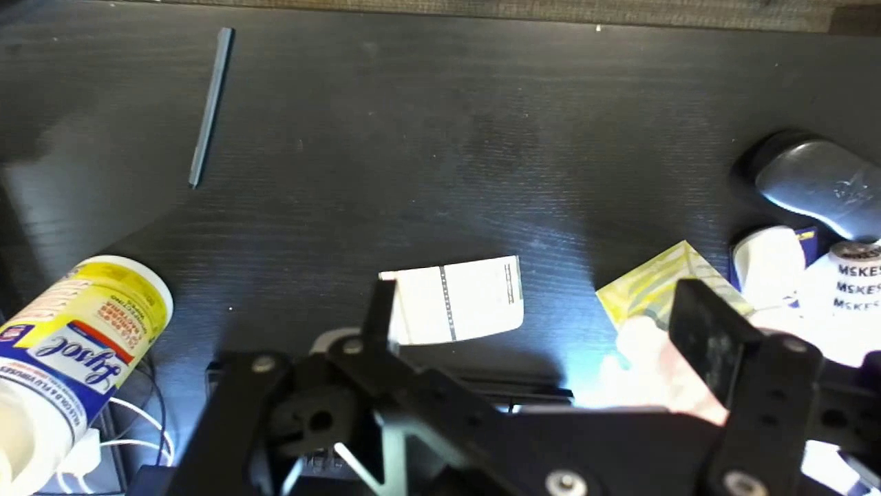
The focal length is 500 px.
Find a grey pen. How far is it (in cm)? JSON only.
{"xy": [224, 36], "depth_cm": 44.0}
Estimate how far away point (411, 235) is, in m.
0.534
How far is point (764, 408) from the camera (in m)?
0.088
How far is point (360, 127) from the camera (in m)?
0.479
